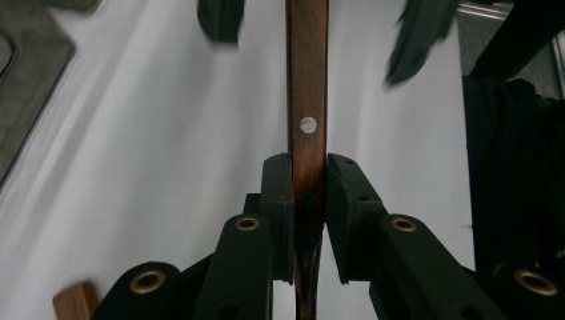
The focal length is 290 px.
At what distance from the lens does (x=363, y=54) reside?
0.680 feet

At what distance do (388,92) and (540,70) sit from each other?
767mm

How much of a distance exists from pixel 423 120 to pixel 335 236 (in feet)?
0.463

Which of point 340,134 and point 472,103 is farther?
point 472,103

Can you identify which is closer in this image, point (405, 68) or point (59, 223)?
point (405, 68)

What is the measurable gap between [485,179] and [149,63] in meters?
0.287

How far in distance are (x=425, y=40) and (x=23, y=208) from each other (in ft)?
0.680

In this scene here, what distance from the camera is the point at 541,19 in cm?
29.3

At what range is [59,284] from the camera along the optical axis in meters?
0.145

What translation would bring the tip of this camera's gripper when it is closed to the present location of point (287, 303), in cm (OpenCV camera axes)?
(-0.7, 6.5, 3.3)

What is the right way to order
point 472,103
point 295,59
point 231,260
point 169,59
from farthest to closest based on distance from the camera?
1. point 472,103
2. point 169,59
3. point 295,59
4. point 231,260

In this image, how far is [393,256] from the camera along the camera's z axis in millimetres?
61

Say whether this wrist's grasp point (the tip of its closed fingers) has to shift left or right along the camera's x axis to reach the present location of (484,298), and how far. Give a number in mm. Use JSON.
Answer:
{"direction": "right", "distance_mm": 25}

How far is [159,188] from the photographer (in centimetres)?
16.5

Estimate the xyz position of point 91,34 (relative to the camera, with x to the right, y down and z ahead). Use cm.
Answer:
(-13.2, -8.7, 19.8)

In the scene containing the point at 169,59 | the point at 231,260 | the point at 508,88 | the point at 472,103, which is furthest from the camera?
the point at 508,88

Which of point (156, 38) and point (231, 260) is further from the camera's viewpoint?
point (156, 38)

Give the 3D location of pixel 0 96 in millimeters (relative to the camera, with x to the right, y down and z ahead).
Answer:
(-144, -33, 147)

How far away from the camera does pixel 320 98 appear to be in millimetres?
90

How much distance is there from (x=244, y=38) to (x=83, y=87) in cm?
11.0

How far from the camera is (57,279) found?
5.72 inches

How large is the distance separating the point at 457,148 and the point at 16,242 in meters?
0.259

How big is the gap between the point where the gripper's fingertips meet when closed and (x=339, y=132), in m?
0.080

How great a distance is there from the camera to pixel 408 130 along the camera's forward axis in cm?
18.8

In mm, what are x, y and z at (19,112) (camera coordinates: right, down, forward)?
(-146, -26, 159)

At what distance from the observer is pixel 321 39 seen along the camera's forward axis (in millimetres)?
88

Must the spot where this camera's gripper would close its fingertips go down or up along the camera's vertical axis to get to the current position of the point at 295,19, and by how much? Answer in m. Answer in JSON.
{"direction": "up", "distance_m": 0.050}
